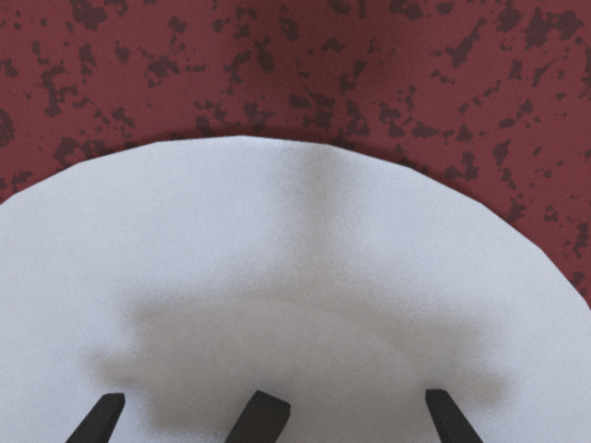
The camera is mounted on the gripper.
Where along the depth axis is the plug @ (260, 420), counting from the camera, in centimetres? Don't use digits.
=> Fourteen centimetres
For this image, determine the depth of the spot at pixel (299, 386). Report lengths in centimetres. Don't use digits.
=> Fourteen centimetres
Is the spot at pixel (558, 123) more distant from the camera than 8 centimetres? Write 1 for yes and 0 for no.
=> 1
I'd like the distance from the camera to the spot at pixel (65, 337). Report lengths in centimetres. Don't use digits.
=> Thirteen centimetres
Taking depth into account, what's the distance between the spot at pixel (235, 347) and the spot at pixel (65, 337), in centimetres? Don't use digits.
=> Five centimetres
